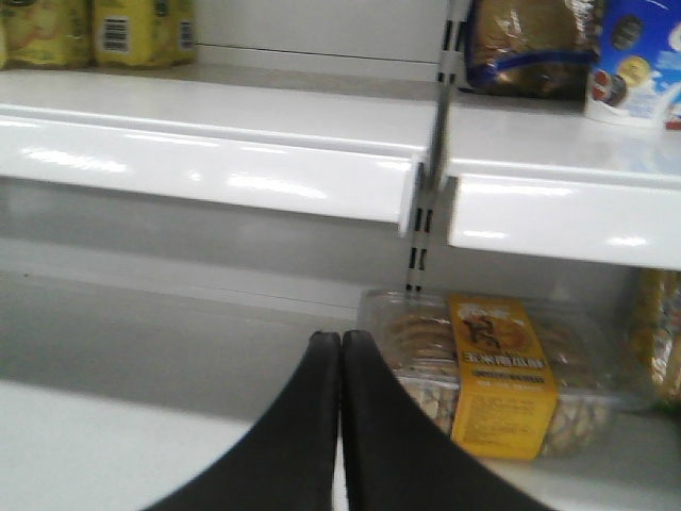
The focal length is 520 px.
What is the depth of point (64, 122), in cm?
25.4
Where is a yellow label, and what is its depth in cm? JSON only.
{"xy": [509, 393], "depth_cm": 41.0}
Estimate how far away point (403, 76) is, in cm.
55.3
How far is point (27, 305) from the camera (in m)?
0.679
